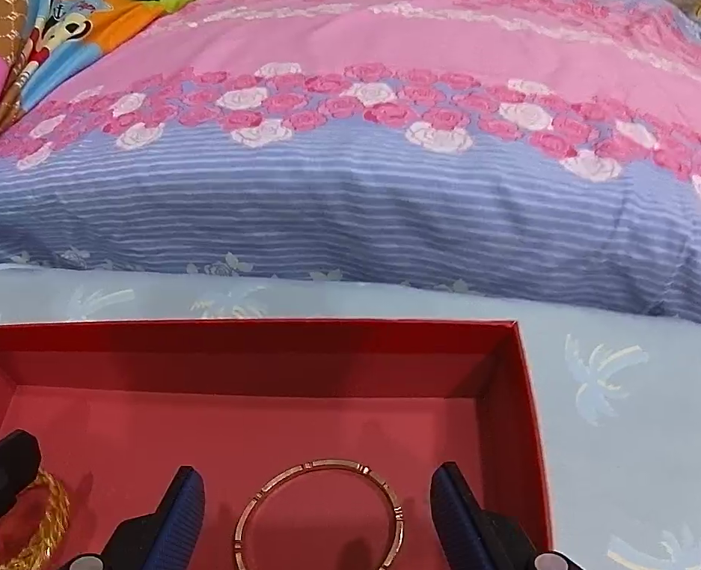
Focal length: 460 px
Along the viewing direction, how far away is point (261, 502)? Roughly 6.1in.
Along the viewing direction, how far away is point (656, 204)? Roughly 8.8in.
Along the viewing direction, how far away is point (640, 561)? Roughly 5.0in.
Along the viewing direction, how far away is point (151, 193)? Roughly 10.5in.
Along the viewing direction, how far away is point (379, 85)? Roughly 12.5in.
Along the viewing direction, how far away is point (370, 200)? Roughly 9.7in.
